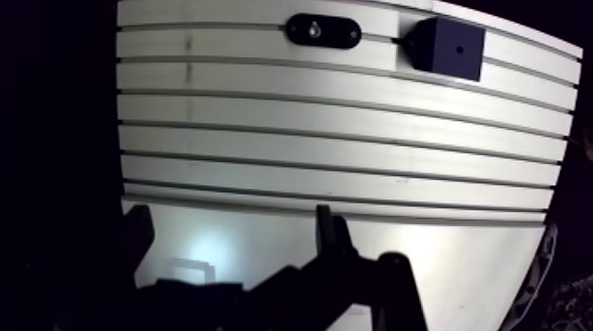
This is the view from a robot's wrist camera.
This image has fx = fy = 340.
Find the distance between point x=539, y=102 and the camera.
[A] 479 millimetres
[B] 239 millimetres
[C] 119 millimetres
[A]
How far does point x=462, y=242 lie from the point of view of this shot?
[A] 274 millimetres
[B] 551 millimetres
[B]
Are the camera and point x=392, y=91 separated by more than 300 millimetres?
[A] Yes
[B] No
[A]
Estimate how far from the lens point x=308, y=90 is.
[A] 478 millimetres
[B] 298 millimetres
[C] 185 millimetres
[A]
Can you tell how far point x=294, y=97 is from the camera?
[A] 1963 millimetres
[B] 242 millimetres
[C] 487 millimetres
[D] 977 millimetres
[C]
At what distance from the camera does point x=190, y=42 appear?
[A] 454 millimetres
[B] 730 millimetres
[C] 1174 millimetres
[A]
